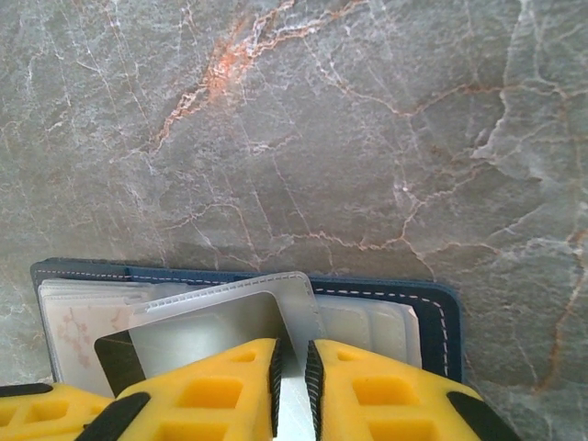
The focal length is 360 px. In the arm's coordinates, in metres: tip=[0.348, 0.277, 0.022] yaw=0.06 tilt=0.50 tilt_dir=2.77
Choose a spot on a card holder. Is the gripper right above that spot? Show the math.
Card holder: at (446, 317)
Going straight down, the gripper lands at: (299, 351)
Offset right in the image ≈ 0.034 m
Offset up in the image ≈ 0.017 m
Image right, in the arm's axes = (cos(yaw), sin(yaw)) = (cos(0.06), sin(0.06)) = (0.998, 0.060)
Image up, in the arm's axes = (-sin(yaw), cos(yaw)) = (-0.060, 0.998)
Move = offset right × image right + offset up × image up = 0.034 × (0.998, 0.060) + 0.017 × (-0.060, 0.998) = (0.033, 0.019) m
Goal = tip + move = (0.348, 0.277) + (0.033, 0.019) = (0.381, 0.296) m
Length of the move = √(0.033² + 0.019²) = 0.038 m
Lined up (within 0.02 m)? 0.038 ≥ 0.02, so no
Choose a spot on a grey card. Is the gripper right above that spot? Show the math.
Grey card: at (203, 335)
Going straight down, the gripper lands at: (299, 351)
Offset right in the image ≈ -0.030 m
Offset up in the image ≈ -0.002 m
Image right, in the arm's axes = (cos(yaw), sin(yaw)) = (cos(0.06), sin(0.06)) = (0.998, 0.060)
Image up, in the arm's axes = (-sin(yaw), cos(yaw)) = (-0.060, 0.998)
Move = offset right × image right + offset up × image up = -0.030 × (0.998, 0.060) + (-0.002) × (-0.060, 0.998) = (-0.030, -0.004) m
Goal = tip + move = (0.348, 0.277) + (-0.030, -0.004) = (0.318, 0.273) m
Length of the move = √((-0.030)² + (-0.004)²) = 0.030 m
Lined up (within 0.02 m)? 0.030 ≥ 0.02, so no
